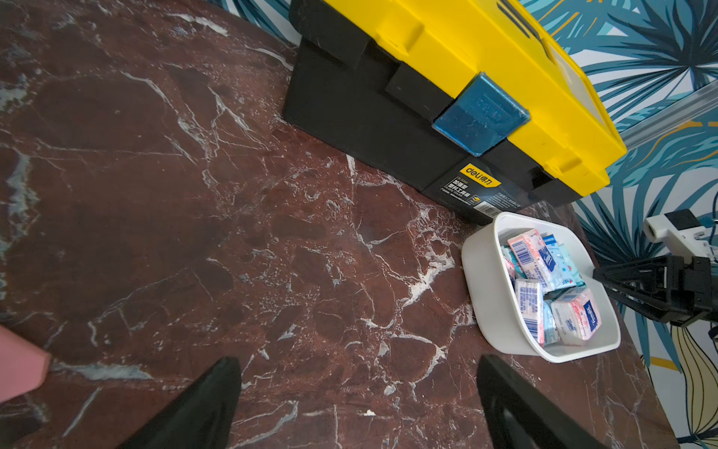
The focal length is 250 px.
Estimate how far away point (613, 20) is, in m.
0.395
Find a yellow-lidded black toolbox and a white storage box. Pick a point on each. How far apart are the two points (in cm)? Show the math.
Yellow-lidded black toolbox: pixel (447, 77), depth ≈ 20.5 cm
White storage box: pixel (488, 296), depth ≈ 29.3 cm
Difference across the image ≈ 20.7 cm
Depth difference = 29.3 - 20.5 = 8.8 cm
Total distance = √(difference across the image² + depth difference²) = √(20.7² + 8.8²) = 22.5 cm
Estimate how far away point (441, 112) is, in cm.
23.3
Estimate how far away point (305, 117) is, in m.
0.272
